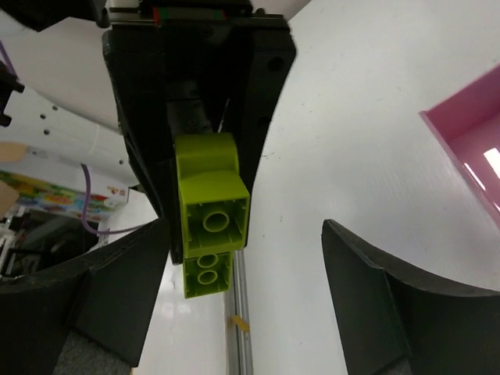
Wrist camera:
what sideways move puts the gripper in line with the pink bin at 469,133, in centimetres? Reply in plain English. To line the gripper up with the pink bin at 469,133, it needs to move 22.2 centimetres to the right.
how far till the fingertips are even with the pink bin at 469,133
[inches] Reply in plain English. The along-axis distance from the fingertips to the pink bin at 469,133 works out to 6.3 inches.
